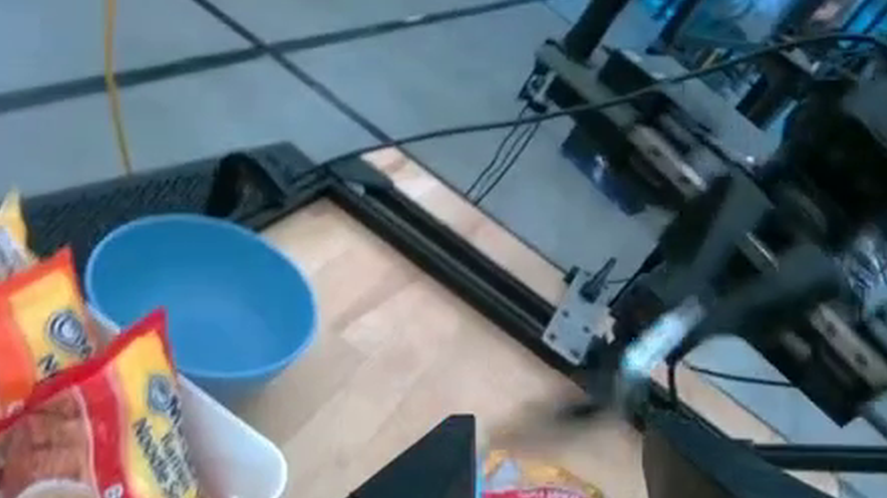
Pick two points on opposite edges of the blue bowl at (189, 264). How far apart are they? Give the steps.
Real size ≈ 14.6 cm
Edge pixels: (116, 229), (293, 358)
Apparent size = sqrt((293 - 116)^2 + (358 - 229)^2) = 219 px
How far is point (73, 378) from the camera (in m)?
0.298
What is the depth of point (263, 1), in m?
2.852
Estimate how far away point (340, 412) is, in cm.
52.2
